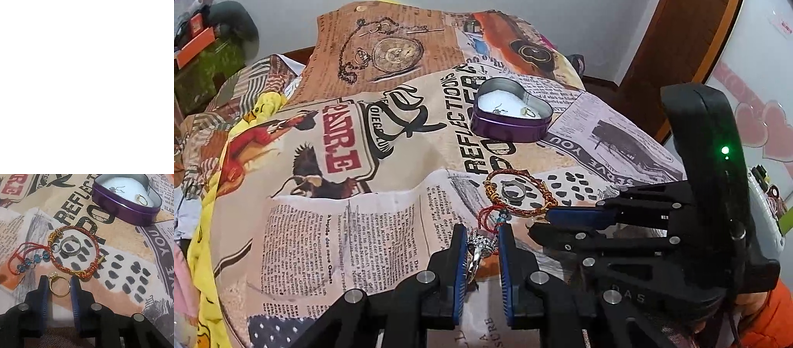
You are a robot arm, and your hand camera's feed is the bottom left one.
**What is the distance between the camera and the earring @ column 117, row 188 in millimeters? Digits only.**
178

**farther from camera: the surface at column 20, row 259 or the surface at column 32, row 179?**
surface at column 32, row 179

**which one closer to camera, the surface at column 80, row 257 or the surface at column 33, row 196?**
surface at column 80, row 257

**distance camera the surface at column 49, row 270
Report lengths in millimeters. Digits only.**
127

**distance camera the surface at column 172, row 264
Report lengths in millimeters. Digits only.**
149

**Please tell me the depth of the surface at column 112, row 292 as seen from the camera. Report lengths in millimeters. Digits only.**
130

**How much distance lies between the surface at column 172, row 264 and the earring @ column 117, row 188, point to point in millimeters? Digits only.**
126

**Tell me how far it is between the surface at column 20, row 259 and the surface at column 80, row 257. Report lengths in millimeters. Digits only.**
60

